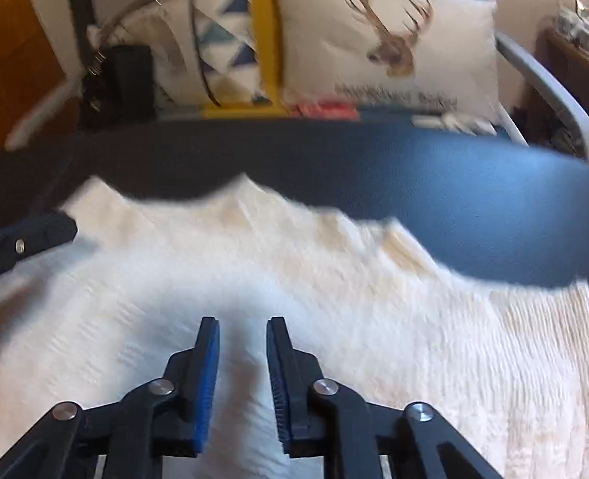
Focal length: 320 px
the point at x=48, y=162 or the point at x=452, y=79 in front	the point at x=48, y=162
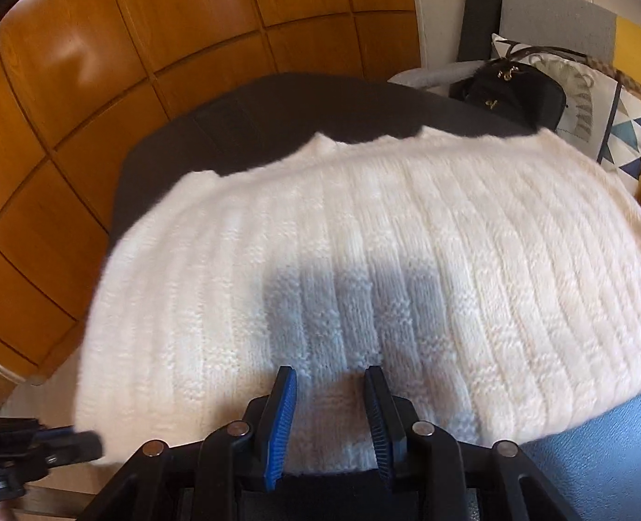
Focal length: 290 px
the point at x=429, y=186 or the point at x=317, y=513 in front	the point at x=317, y=513
